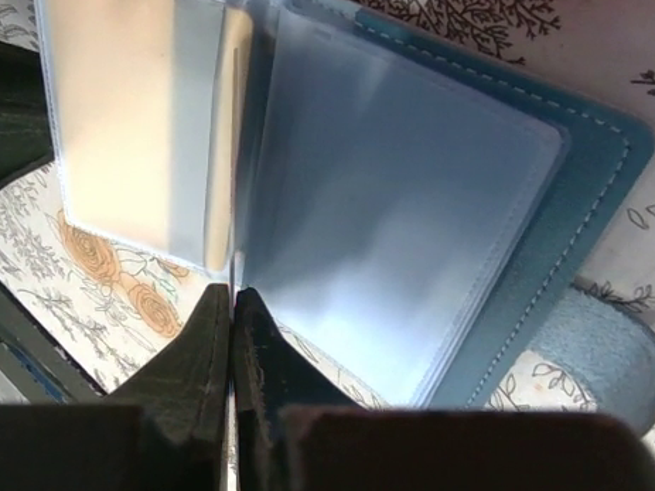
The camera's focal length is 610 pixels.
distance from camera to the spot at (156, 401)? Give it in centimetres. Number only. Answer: 7.6
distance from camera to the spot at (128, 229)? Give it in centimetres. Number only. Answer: 18.8
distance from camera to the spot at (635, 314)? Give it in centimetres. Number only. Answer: 13.3
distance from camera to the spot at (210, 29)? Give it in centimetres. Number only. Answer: 13.7
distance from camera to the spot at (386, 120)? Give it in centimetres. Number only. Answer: 13.3
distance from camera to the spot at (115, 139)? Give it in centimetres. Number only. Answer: 16.7
